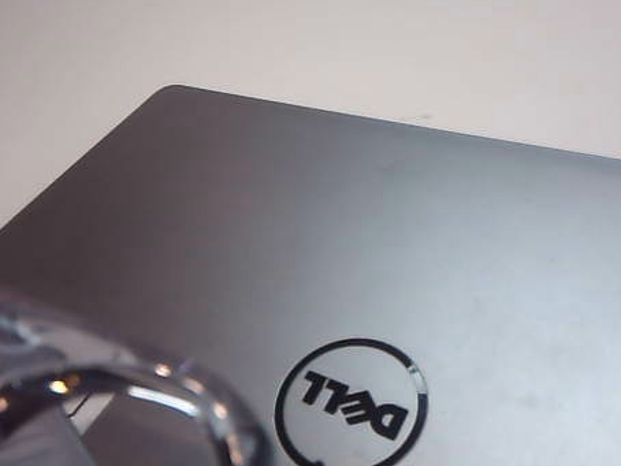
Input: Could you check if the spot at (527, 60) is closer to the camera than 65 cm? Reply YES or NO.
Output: YES.
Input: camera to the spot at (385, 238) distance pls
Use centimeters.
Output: 19.9 cm.
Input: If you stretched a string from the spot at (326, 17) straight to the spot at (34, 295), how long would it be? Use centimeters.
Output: 23.0 cm.
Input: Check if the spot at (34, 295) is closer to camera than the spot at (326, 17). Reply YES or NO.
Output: YES.
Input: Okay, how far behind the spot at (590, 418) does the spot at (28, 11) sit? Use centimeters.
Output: 32.2 cm.
